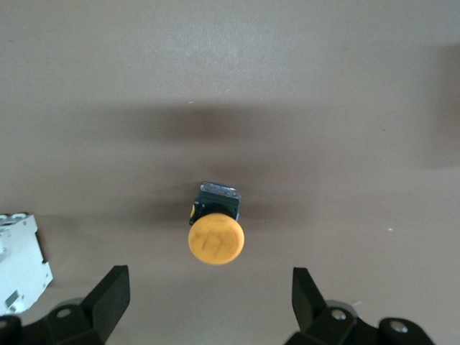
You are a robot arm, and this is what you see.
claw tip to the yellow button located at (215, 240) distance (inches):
1.2
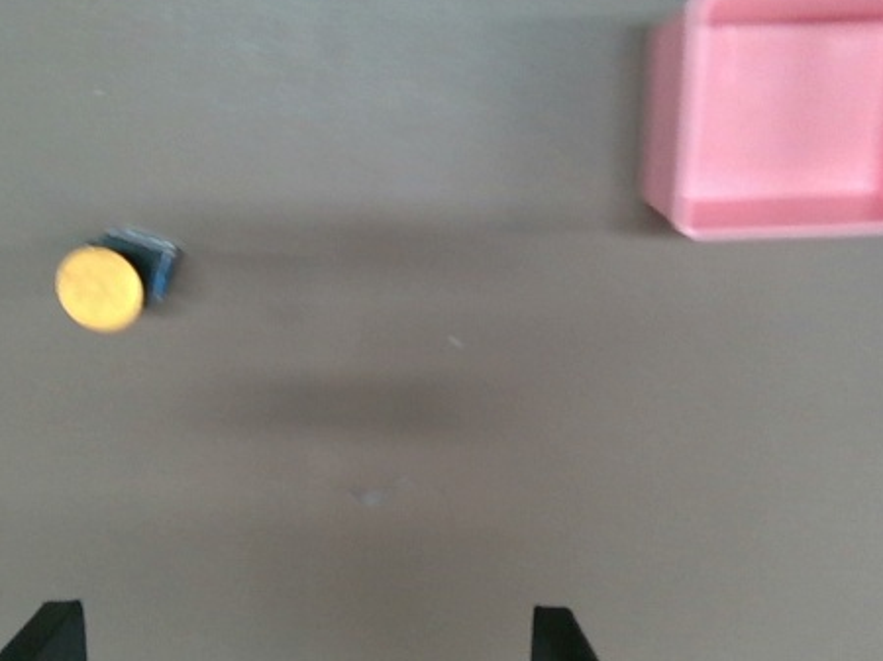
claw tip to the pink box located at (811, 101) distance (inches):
15.7
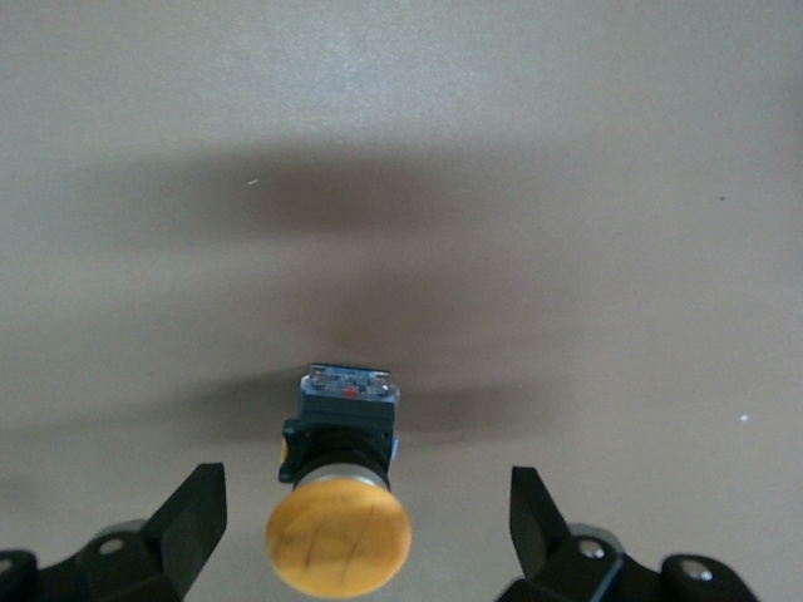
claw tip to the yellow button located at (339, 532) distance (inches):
1.6
